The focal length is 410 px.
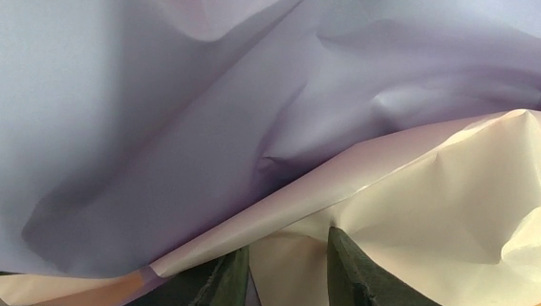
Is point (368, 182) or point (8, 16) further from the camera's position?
point (368, 182)

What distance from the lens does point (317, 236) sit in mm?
139

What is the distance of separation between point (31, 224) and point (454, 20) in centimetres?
11.9

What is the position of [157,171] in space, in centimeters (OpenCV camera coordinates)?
(-3.0, 0.5, 11.1)

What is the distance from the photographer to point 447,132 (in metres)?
0.12

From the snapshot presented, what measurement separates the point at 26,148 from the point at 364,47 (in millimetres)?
86

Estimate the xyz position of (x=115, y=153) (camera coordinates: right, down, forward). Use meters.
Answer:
(-0.039, 0.000, 0.106)

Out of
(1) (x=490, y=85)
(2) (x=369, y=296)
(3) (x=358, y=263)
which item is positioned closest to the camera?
(2) (x=369, y=296)

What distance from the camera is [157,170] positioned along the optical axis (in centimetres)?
11.1

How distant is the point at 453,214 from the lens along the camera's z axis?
130 mm

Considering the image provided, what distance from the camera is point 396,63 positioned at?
114mm

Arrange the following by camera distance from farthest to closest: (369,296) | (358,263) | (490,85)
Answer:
(490,85)
(358,263)
(369,296)

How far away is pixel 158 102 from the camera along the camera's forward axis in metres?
0.10

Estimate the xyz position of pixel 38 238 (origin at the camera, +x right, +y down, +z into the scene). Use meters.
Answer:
(-0.060, 0.022, 0.107)

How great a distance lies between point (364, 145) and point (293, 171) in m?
0.02

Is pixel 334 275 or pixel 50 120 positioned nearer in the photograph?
pixel 50 120

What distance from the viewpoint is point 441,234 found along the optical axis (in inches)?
5.23

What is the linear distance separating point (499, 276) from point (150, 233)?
11.1 centimetres

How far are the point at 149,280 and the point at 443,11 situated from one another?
108 millimetres

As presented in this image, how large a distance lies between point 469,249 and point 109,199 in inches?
4.38

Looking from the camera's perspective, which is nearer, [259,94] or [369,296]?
[369,296]

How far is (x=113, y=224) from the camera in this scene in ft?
0.37

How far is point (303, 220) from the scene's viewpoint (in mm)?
135
